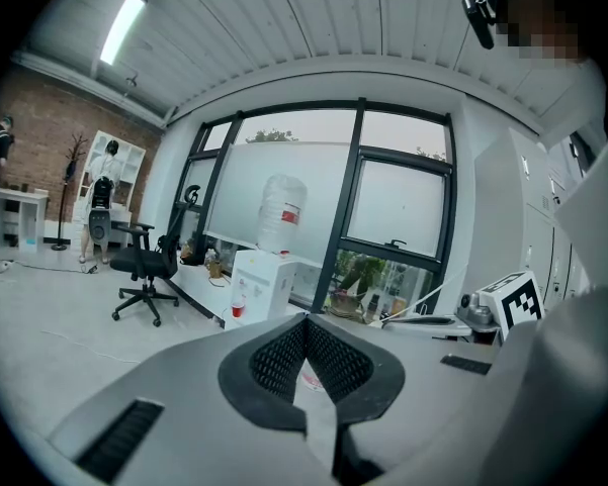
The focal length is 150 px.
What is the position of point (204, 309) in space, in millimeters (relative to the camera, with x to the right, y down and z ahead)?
(-1025, 691, 1345)

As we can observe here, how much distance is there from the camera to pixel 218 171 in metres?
1.78

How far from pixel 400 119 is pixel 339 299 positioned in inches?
75.30

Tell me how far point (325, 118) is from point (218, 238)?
1933 millimetres

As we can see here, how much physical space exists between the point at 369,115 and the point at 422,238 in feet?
4.43

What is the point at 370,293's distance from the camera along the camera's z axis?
4.050ft

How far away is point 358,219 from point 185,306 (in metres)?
1.97

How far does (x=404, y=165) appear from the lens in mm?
1132

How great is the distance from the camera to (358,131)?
4.002 feet

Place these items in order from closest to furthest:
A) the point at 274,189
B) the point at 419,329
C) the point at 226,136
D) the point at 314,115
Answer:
the point at 419,329
the point at 274,189
the point at 314,115
the point at 226,136

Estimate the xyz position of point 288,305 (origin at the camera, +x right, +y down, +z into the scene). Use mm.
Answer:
(-143, 594, 1377)

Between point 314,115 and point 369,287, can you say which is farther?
point 314,115

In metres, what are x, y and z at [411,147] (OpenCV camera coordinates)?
(1.008, -0.907, 1.125)

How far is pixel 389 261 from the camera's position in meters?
1.20

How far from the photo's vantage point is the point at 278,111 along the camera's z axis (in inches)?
63.46

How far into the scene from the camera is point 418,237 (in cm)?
109.4

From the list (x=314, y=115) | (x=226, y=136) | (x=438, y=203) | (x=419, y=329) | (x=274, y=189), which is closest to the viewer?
(x=419, y=329)

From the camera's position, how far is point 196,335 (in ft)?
3.38

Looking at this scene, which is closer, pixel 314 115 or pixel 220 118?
pixel 314 115

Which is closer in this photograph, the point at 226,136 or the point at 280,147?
the point at 280,147

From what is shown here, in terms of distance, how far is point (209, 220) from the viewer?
6.061 ft

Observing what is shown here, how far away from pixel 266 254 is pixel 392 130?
64.24 inches

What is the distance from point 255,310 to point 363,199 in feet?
3.92
